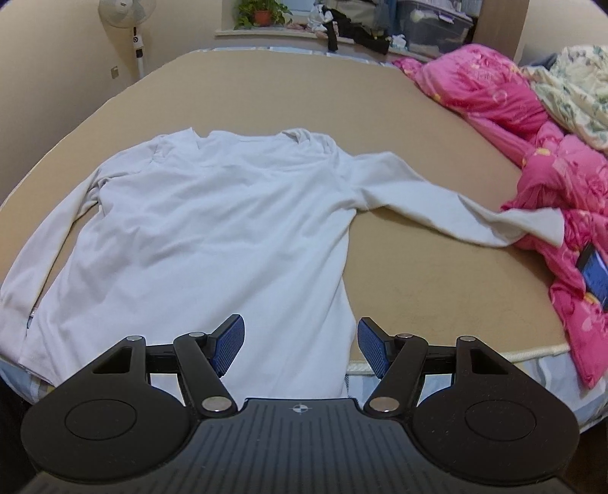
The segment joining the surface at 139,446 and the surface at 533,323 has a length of 0.516 meters.
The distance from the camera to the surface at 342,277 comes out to 0.364 meters.
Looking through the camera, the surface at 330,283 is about 0.346 meters away.
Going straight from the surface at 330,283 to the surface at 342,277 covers 0.026 meters.
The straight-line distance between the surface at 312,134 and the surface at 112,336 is 0.517 meters.
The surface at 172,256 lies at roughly 0.344 meters from the camera.
